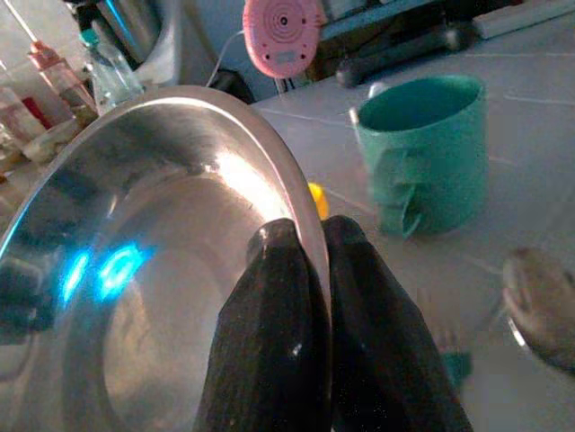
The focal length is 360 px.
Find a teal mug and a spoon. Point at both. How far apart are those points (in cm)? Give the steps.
Teal mug: pixel (422, 162), depth ≈ 21.1 cm
Spoon: pixel (539, 307), depth ≈ 18.6 cm
Gap in the image plane ≈ 9.3 cm
Depth gap = 21.1 - 18.6 = 2.5 cm
Total distance = sqrt(gap in the image plane^2 + depth gap^2) = sqrt(9.3^2 + 2.5^2) = 9.6 cm
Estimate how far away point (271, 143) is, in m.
0.092
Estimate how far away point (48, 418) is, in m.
0.146
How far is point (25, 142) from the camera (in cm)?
106.1
